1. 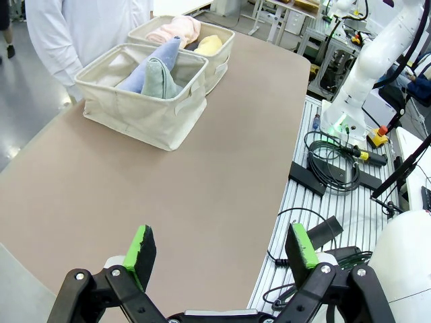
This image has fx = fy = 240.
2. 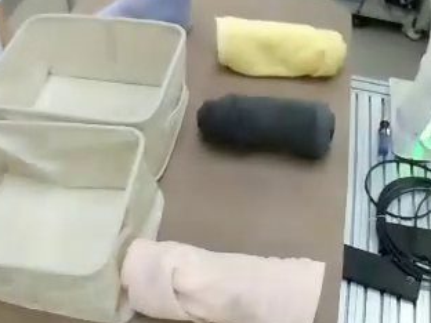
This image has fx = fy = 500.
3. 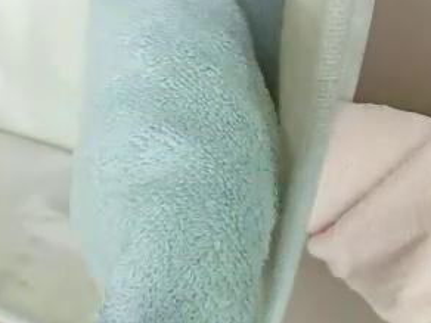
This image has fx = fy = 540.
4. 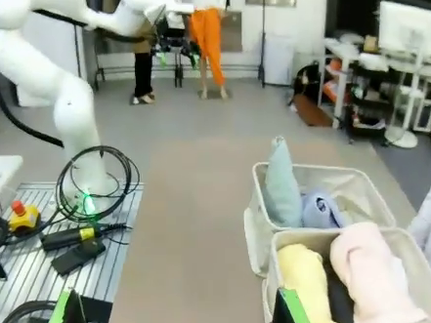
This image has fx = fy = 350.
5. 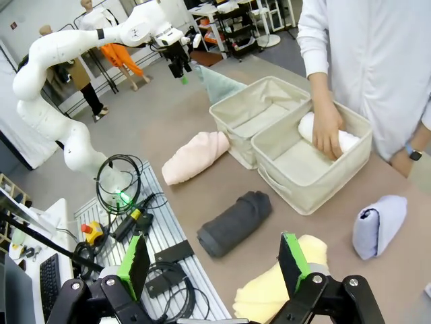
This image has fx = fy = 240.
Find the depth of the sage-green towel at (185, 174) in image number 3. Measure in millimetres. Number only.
121
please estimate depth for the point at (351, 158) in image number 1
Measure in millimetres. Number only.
839
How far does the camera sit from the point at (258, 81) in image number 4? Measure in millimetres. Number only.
4543
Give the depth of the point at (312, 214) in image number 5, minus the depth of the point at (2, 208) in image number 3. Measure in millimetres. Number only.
307
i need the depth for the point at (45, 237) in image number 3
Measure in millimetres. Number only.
277
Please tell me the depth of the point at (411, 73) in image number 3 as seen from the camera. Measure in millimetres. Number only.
262
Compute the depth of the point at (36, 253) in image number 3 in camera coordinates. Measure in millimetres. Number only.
268
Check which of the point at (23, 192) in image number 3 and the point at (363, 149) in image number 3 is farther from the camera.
point at (23, 192) in image number 3
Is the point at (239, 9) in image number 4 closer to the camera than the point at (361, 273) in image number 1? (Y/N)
N
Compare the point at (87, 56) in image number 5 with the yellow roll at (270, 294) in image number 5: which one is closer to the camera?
yellow roll at (270, 294) in image number 5
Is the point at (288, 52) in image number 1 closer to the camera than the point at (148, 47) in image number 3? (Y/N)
N
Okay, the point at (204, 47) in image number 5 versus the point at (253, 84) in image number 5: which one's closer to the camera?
point at (253, 84) in image number 5
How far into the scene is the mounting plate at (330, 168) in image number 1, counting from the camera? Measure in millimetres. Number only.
784
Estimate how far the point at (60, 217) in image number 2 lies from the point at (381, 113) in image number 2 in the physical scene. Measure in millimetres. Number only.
721
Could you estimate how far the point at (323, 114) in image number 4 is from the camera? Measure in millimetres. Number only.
3523
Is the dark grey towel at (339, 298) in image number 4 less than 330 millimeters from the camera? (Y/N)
N
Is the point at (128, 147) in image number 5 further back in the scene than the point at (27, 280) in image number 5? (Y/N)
Y
